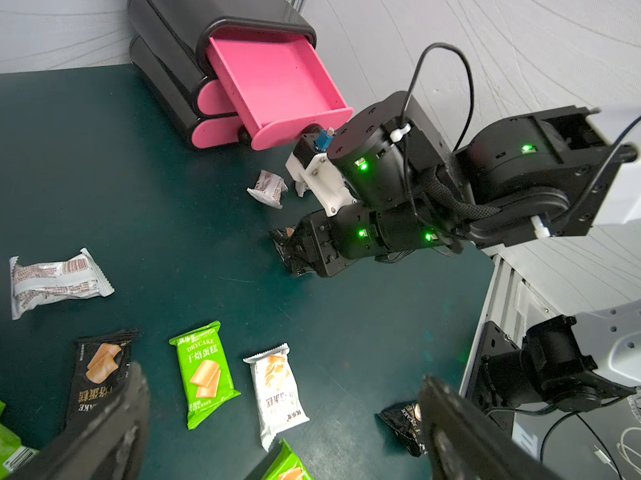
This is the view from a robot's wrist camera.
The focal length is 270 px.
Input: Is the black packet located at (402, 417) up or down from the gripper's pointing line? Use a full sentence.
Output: For pointing at the black packet located at (402, 417), the required vertical shift in the gripper frame is down.
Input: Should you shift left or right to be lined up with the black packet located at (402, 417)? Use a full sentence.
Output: Relative to my fingers, the black packet located at (402, 417) is on my right.
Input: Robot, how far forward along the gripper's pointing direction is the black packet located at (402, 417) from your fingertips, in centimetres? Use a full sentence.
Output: Along where the gripper points, the separation between its tips and the black packet located at (402, 417) is 13.3 cm.
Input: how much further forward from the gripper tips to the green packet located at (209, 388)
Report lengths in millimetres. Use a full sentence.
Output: In the pointing direction, the distance still to close between the jaws and the green packet located at (209, 388) is 109 mm.
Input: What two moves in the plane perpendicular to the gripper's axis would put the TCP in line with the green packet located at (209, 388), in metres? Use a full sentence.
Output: To line the gripper up with the green packet located at (209, 388) in its own frame, it should move 0.072 m to the left and 0.152 m down.
